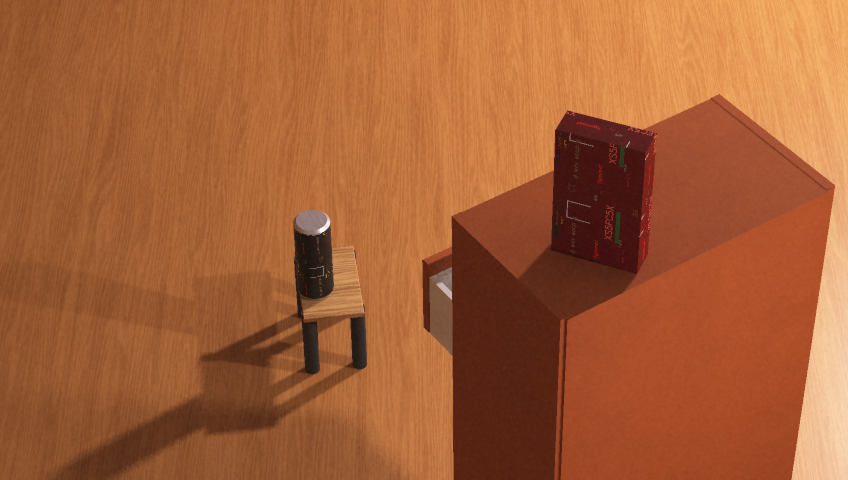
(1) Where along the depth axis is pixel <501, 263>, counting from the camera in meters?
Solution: roughly 2.39m
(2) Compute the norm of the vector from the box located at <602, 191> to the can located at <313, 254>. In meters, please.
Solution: roughly 0.85m
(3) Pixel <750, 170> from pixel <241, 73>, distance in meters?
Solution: roughly 1.44m
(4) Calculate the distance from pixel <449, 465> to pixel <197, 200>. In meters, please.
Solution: roughly 0.71m
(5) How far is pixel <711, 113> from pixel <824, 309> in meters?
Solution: roughly 0.80m
